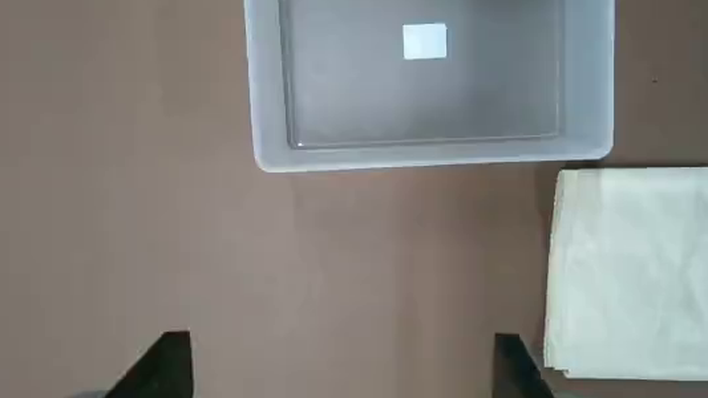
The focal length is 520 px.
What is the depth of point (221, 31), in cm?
55.8
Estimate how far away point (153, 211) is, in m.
0.582
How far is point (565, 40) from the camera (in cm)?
54.6
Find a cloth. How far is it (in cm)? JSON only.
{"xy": [672, 265], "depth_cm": 56.7}
